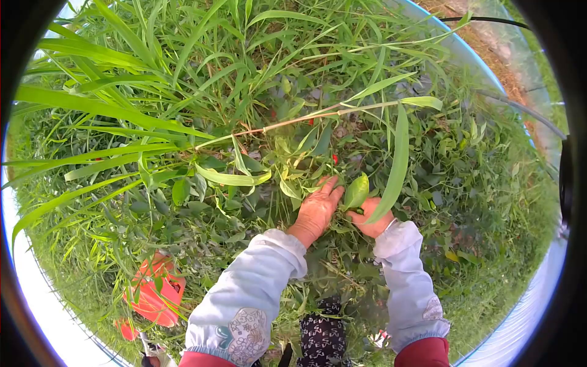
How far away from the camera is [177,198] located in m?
0.24

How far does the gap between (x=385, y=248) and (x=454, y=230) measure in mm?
947

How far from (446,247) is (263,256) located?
0.57 m

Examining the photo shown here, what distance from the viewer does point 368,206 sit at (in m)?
0.34

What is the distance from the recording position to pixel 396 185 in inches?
4.96

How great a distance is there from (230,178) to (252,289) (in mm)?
167

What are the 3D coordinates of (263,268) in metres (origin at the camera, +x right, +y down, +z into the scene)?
(-0.040, 0.143, 0.284)

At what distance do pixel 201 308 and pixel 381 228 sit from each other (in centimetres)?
33.0

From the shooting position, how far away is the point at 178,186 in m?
0.25

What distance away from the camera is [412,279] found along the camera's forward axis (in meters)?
0.24

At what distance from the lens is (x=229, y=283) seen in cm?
23.9

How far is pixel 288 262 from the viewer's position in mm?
307

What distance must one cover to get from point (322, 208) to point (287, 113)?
0.668 ft

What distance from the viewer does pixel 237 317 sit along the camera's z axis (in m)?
0.18

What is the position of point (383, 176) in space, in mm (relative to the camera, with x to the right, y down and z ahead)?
(293, -16, 525)

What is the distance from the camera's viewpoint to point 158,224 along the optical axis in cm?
37.2

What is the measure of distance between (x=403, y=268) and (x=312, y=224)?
200mm

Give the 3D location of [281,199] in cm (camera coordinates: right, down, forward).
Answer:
(-1.8, 4.5, 48.4)
